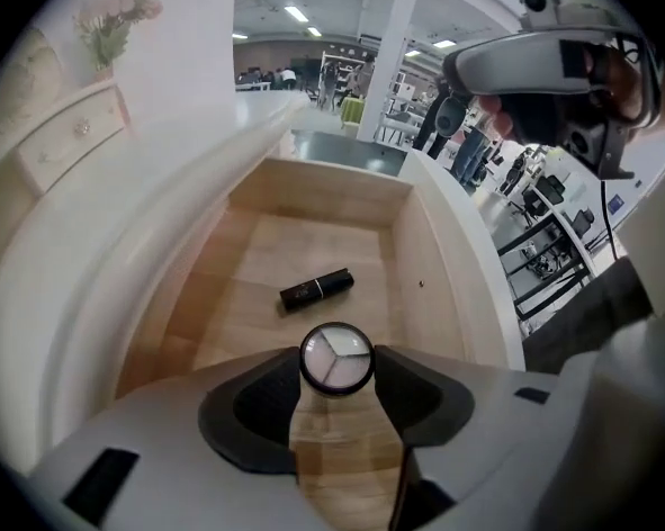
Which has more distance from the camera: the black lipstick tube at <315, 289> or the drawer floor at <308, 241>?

The drawer floor, it's more distant.

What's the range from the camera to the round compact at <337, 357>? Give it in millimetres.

Maybe 95 mm.

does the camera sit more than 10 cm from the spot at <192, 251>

yes

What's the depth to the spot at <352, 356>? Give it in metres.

Approximately 0.095 m.

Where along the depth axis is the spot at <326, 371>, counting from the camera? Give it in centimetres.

It's about 8.9 cm away.

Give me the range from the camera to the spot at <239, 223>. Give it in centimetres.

Approximately 21.4 cm.

